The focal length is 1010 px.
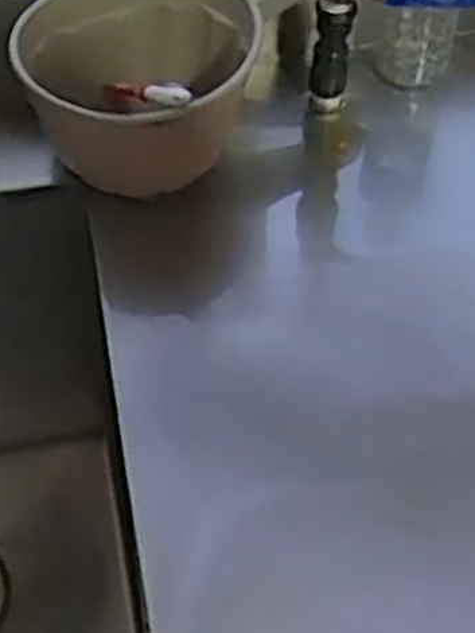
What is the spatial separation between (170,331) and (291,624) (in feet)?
0.641

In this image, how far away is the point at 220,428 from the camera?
627 mm

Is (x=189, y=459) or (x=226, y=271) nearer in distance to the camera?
(x=189, y=459)

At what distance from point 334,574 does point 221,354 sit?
0.153 metres

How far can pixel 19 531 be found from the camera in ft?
3.144

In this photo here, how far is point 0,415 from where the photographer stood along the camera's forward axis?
1005 mm

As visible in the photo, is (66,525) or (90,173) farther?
(66,525)

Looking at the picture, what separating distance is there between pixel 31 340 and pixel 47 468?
0.434 ft

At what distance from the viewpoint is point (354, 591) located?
575 millimetres

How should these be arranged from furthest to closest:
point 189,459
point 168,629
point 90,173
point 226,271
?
1. point 226,271
2. point 90,173
3. point 189,459
4. point 168,629

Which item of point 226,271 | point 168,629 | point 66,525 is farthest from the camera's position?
point 66,525

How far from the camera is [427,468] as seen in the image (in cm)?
61.8

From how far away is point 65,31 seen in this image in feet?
2.528

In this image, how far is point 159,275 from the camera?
2.566 feet

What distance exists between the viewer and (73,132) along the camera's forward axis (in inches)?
26.27

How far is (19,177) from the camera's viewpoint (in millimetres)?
788

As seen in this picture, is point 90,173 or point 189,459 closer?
point 189,459

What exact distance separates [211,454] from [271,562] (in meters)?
0.071

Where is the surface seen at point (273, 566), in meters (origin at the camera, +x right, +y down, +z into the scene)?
(0.018, 0.135, 0.581)

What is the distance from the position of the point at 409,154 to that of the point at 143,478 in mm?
409

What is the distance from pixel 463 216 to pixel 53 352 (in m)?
0.399

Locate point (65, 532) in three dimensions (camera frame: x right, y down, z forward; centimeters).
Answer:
(-16.1, 20.0, 96.0)

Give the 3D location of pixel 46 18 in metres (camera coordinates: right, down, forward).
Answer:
(-0.148, -0.233, 0.759)
